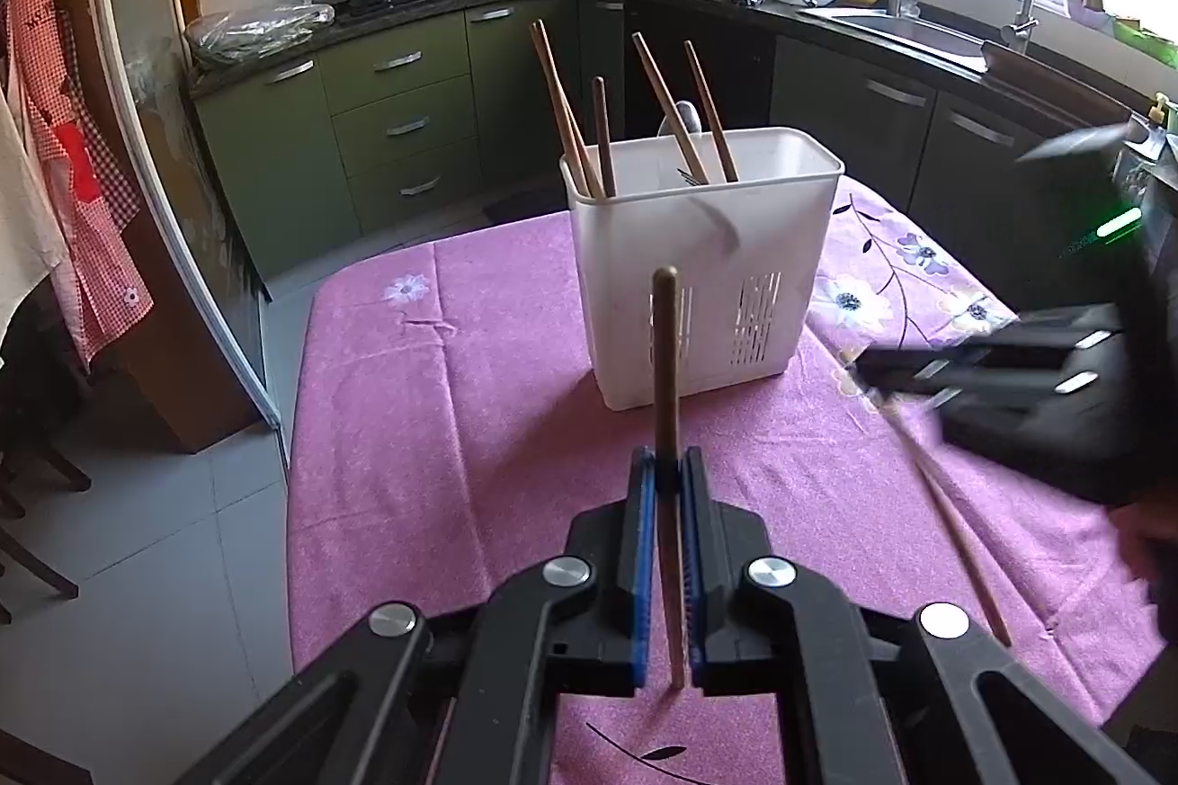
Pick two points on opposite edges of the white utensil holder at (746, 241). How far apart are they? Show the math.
Real size ≈ 13.8 cm
Edge pixels: (579, 281), (822, 245)
Apparent size = √((822 − 579)² + (281 − 245)²) = 246 px
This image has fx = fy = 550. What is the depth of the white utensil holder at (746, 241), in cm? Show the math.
Depth = focal length × real size / apparent size = 550 × 13.8 / 246 = 30.9 cm
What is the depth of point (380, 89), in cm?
141.7
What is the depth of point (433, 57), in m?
1.463
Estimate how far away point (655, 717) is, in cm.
21.7
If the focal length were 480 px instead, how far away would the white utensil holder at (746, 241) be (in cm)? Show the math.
Depth = focal length × real size / apparent size = 480 × 13.8 / 246 = 26.9 cm
